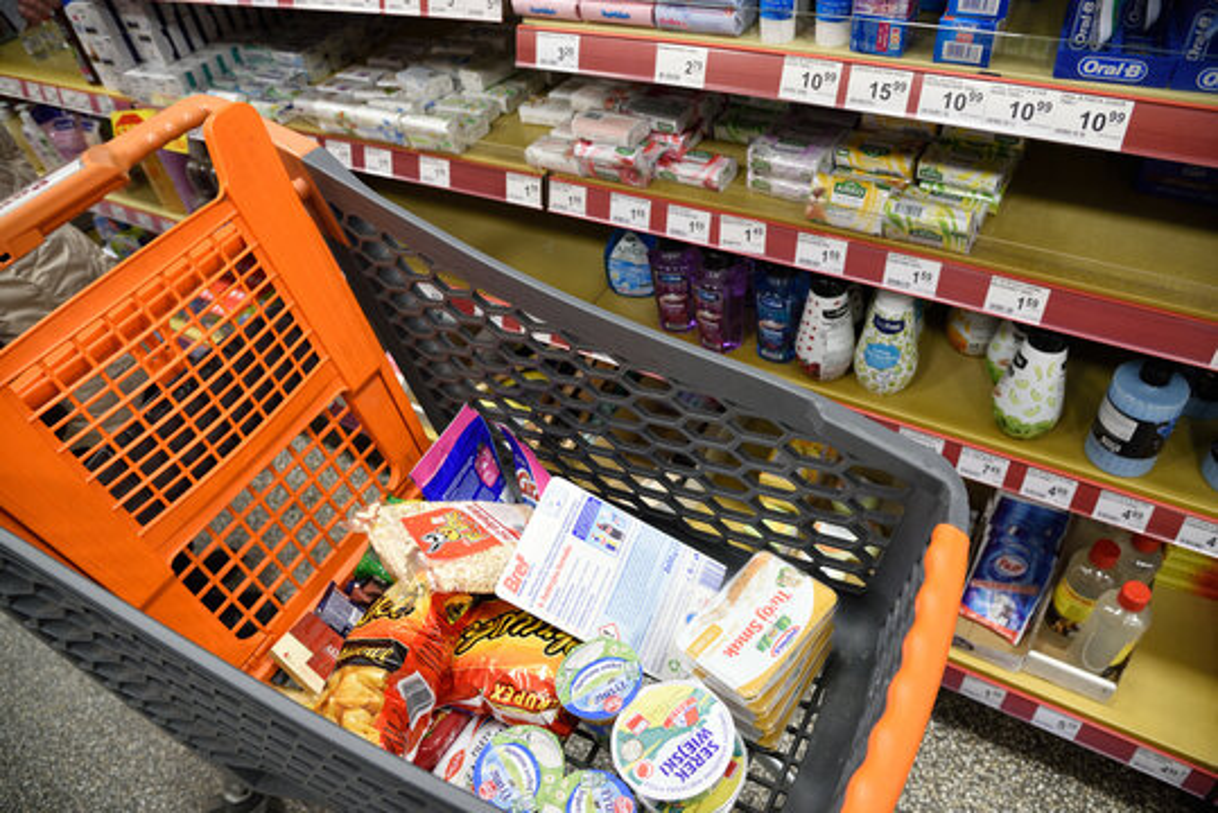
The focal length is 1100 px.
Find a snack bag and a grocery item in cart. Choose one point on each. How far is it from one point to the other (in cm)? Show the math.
Snack bag: pixel (394, 667), depth ≈ 100.7 cm
Grocery item in cart: pixel (606, 574), depth ≈ 108.3 cm
Offset in the image plane ≈ 20.8 cm
Depth offset = 108.3 - 100.7 = 7.6 cm
Straight-line distance = sqrt(offset in the image plane^2 + depth offset^2) = sqrt(20.8^2 + 7.6^2) = 22.1 cm
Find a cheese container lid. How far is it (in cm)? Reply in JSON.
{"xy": [672, 741], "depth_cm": 91.8}
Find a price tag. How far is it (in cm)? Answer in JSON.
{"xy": [1092, 120], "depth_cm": 109.2}
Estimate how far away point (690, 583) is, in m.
1.10
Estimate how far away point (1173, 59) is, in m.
1.05
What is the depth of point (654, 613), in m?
1.08
